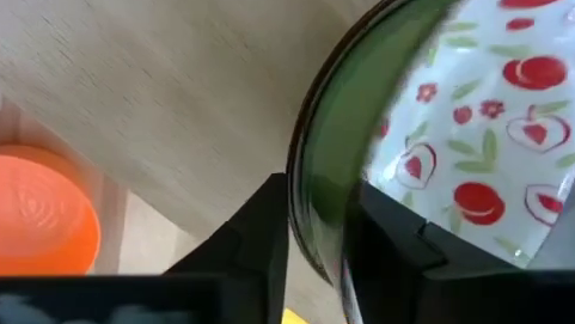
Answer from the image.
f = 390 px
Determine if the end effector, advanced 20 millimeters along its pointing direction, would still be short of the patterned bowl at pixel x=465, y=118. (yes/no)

Yes

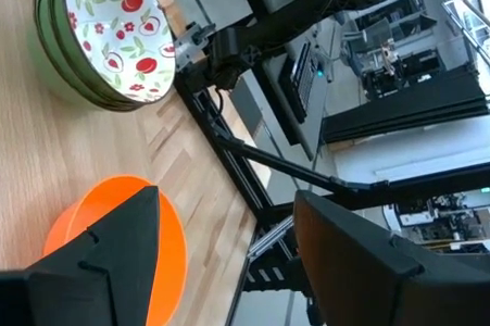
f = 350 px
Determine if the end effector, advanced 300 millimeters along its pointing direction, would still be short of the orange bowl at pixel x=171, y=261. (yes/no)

No

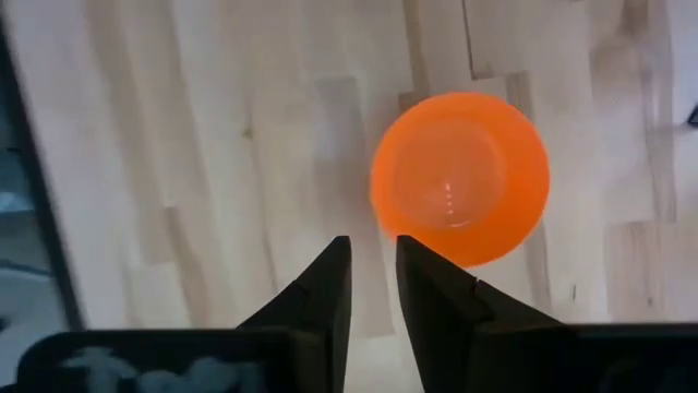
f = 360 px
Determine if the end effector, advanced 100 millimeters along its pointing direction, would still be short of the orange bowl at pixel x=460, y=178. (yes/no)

Yes

